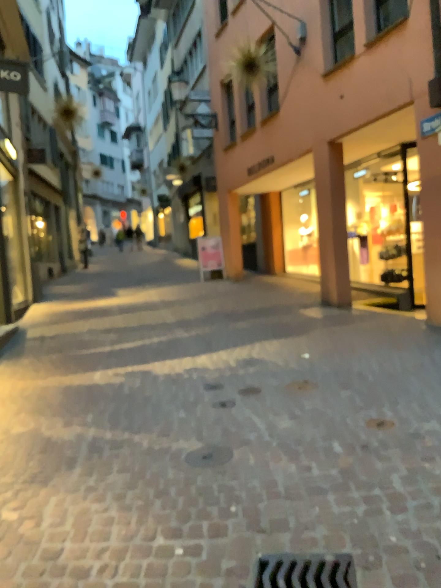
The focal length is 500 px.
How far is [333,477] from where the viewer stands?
2.56m

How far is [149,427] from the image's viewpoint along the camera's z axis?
3357 mm

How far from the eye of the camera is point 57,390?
4273 millimetres

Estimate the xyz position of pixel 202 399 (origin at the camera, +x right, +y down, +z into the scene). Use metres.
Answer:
(-0.13, 0.87, 3.85)

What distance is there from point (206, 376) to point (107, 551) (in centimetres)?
241

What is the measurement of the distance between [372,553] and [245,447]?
111 centimetres

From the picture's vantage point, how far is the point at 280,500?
2.38 metres

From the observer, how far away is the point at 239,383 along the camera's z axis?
13.8 feet

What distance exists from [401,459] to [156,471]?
1338 mm

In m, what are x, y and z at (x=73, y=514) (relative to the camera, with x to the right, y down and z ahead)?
(-0.69, 1.07, 2.34)

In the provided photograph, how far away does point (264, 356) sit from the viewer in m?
4.93

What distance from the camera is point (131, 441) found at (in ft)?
10.3

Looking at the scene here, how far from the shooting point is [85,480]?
2.66 m

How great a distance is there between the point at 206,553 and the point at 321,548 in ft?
1.53

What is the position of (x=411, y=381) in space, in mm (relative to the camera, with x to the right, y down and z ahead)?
(1508, 737, 3906)

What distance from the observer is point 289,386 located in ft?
13.3
